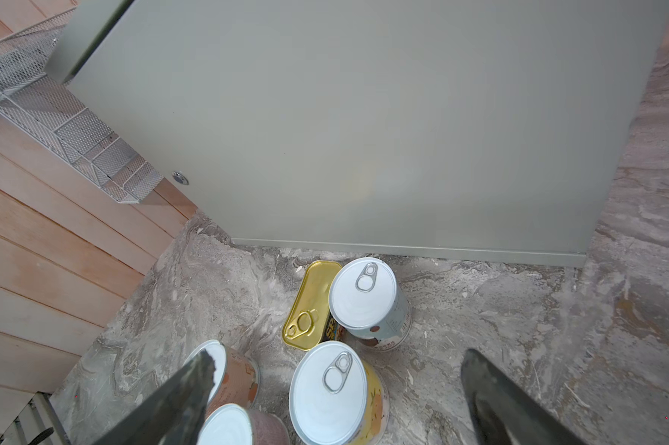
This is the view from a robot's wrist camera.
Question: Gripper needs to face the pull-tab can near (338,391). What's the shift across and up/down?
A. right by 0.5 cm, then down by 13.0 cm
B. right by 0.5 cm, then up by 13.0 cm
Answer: A. right by 0.5 cm, then down by 13.0 cm

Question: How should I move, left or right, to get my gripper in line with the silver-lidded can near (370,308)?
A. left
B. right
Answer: B. right

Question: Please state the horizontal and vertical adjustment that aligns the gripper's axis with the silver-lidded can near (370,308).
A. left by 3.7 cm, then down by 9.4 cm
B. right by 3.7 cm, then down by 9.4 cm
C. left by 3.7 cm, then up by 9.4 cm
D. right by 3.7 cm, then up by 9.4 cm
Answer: B. right by 3.7 cm, then down by 9.4 cm

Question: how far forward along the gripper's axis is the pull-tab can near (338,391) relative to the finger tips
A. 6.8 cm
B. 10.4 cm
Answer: A. 6.8 cm

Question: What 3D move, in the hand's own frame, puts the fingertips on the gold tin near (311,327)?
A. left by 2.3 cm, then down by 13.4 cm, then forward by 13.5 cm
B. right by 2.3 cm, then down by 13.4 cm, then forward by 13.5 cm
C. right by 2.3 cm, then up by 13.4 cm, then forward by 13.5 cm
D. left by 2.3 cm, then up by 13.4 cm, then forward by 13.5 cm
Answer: A. left by 2.3 cm, then down by 13.4 cm, then forward by 13.5 cm

